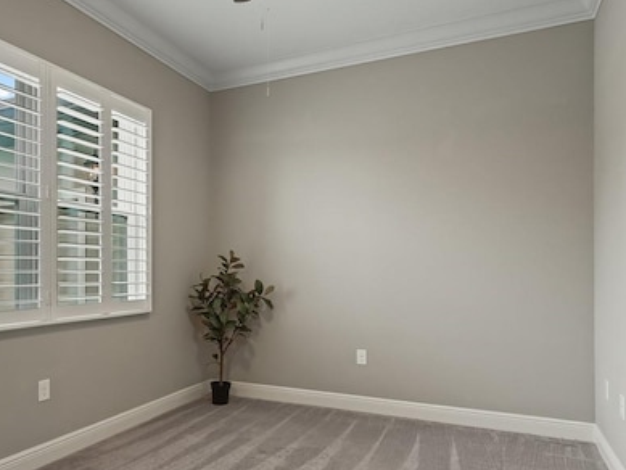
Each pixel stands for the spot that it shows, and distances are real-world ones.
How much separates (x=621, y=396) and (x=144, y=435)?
2834mm

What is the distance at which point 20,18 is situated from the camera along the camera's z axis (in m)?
2.63

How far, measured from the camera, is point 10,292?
2.42m

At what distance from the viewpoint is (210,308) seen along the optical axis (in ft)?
12.9

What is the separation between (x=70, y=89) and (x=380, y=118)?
7.44ft

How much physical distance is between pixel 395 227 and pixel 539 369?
1414 millimetres

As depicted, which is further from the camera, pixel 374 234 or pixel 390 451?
pixel 374 234

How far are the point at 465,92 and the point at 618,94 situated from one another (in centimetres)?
112

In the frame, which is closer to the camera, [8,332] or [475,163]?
[8,332]

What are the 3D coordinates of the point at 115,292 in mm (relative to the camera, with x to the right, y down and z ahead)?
(-1372, 397, 3189)

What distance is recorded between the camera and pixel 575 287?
3.38 metres

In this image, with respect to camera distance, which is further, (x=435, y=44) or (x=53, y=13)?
(x=435, y=44)

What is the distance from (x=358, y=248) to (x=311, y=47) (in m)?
1.64

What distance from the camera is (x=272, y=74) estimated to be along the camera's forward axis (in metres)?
4.30

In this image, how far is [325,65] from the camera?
4136mm

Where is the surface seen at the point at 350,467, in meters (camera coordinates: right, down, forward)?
(0.21, 1.35, 2.72)

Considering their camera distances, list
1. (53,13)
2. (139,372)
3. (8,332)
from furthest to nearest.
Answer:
(139,372) > (53,13) > (8,332)

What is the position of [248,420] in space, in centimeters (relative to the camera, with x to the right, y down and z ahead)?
(-49, 141, 350)

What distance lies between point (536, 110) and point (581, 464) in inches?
90.1

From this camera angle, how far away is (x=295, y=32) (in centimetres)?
375

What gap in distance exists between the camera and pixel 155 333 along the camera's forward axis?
3582 mm

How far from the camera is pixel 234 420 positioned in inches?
137

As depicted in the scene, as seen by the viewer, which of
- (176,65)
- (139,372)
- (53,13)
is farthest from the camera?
(176,65)
